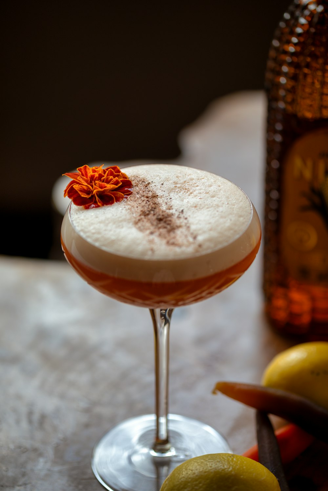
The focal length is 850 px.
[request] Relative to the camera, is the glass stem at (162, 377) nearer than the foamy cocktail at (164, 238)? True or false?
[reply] false
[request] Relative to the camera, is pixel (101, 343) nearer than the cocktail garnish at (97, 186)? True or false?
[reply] false
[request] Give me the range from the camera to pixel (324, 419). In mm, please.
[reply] The camera is 447 millimetres from pixel (324, 419).
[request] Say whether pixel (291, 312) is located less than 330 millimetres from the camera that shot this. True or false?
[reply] false
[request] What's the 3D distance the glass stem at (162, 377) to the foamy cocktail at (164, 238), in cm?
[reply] That's roughly 10.4 centimetres.
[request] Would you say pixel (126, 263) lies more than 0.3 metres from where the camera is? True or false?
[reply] true
